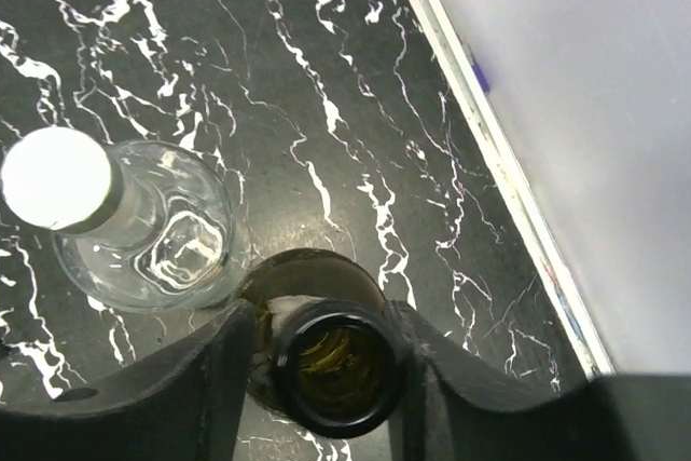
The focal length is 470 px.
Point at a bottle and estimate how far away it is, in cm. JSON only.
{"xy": [130, 204], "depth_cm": 17.0}
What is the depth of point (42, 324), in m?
0.355
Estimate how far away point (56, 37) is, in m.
0.376
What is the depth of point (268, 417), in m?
0.371
